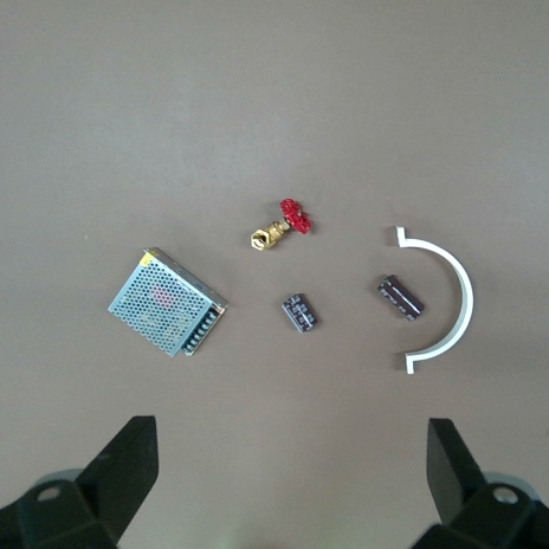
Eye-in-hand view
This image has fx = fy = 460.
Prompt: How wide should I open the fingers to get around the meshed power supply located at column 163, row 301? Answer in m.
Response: My estimate is 0.125 m.

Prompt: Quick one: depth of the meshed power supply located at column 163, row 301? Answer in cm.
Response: Estimated at 61.0 cm.

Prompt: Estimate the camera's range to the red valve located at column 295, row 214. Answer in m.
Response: The depth is 0.575 m.

